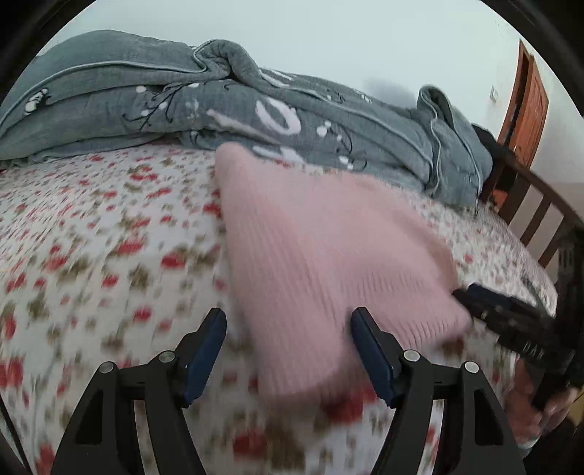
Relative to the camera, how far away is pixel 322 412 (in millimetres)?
95

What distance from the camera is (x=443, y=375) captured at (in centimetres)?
6.2

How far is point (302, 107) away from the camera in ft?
1.227

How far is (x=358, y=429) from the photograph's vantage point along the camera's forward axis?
0.089 m

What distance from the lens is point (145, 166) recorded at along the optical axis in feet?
0.910

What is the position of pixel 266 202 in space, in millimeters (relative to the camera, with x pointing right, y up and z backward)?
(-14, 34, -147)

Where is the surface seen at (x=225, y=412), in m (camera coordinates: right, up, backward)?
(-0.030, -0.076, -0.086)

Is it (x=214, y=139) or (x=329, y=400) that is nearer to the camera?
(x=329, y=400)

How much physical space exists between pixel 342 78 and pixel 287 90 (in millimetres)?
418

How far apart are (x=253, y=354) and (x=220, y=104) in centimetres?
37.8

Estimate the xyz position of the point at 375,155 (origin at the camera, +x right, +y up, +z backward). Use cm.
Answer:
(20.0, 22.7, -45.2)

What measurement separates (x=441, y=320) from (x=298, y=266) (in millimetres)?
105

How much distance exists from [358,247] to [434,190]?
0.549 metres

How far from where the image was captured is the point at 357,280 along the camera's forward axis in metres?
0.130

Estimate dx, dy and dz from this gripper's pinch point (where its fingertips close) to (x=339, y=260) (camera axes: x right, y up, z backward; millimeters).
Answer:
(32, 31, -6)

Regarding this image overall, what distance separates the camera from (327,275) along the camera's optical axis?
0.119 m

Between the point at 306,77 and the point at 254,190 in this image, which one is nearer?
the point at 254,190

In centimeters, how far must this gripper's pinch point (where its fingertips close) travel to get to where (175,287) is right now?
7.7

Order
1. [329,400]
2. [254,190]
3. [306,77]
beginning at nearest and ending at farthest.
[329,400], [254,190], [306,77]

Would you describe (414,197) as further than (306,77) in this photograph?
No

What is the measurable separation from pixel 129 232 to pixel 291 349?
17.2cm

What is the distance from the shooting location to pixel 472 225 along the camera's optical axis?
0.510m

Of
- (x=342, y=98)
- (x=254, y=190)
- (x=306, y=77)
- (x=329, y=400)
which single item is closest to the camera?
(x=329, y=400)

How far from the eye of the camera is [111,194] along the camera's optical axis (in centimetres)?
19.8

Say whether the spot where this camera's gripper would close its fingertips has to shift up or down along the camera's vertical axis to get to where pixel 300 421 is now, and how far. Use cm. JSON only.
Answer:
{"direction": "down", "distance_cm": 4.8}

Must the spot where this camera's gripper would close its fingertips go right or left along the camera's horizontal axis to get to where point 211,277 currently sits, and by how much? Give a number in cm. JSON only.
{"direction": "left", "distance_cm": 5.4}

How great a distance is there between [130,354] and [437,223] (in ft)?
1.628
